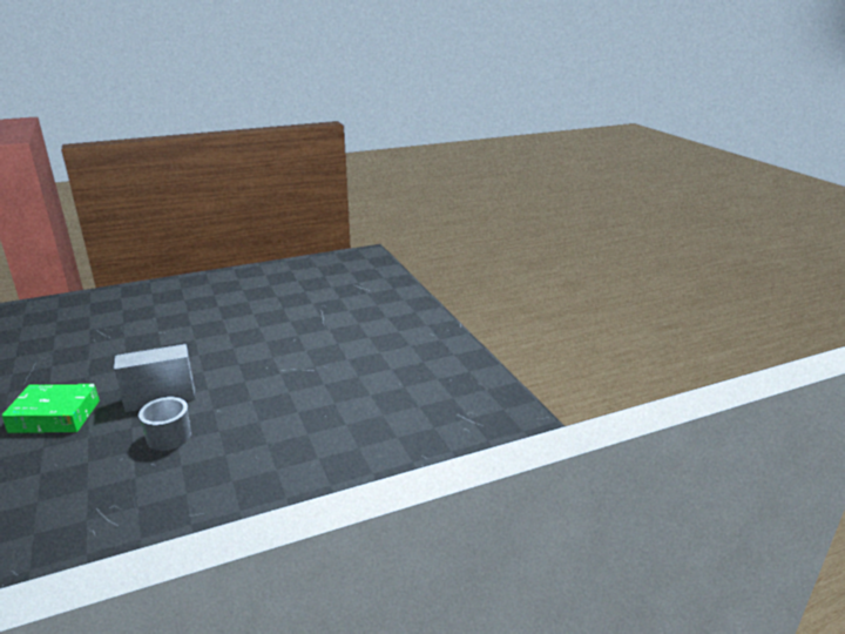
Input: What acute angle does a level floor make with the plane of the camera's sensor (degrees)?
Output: 62
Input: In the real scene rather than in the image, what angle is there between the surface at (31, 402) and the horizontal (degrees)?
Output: 0
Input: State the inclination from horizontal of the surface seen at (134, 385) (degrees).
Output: 90
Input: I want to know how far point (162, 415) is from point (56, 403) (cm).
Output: 12.0
